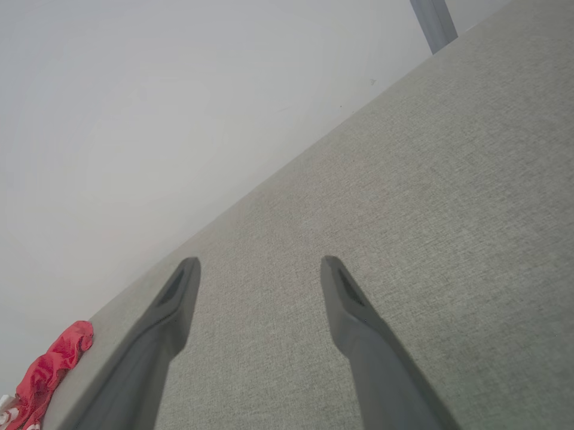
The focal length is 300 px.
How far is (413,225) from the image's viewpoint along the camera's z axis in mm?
219

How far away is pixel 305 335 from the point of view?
21.7 cm

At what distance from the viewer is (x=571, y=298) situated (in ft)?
0.483

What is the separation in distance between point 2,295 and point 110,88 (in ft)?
2.278

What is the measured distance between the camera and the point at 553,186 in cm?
18.0

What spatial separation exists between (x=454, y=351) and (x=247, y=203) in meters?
0.303

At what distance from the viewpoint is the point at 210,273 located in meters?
0.346

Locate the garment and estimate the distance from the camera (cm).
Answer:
[52, 365], 45.9 cm

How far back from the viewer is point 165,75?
1.597 feet

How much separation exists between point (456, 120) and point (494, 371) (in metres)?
0.196

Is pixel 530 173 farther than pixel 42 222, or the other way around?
pixel 42 222

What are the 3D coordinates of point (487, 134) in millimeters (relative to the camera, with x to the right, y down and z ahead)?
(148, -60, 232)

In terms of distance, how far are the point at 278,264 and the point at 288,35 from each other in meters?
0.400

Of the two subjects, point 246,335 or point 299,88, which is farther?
point 299,88

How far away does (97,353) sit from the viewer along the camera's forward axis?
0.420 meters

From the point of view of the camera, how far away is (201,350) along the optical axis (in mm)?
269

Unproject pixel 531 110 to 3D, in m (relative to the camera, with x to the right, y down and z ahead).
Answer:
(0.173, -0.074, 0.222)

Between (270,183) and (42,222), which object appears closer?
(270,183)
